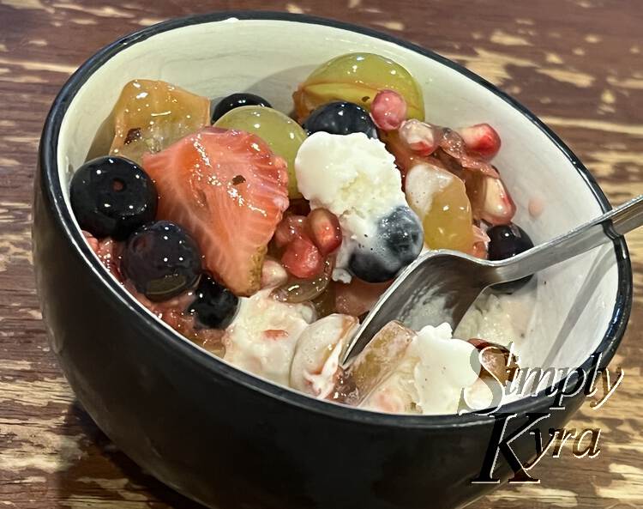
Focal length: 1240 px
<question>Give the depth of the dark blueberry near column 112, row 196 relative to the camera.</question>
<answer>205 mm</answer>
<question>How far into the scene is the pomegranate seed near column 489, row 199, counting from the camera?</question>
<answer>245 mm</answer>
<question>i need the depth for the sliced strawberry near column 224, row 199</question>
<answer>212 mm</answer>
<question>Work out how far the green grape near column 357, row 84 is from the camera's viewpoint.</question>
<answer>242 mm</answer>
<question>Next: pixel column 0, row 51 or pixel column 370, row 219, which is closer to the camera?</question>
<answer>Pixel column 370, row 219</answer>
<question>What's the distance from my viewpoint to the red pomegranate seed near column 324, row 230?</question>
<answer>221 mm</answer>
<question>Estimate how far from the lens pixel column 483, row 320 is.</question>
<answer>238 mm</answer>
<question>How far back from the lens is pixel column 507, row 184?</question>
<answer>252 mm</answer>
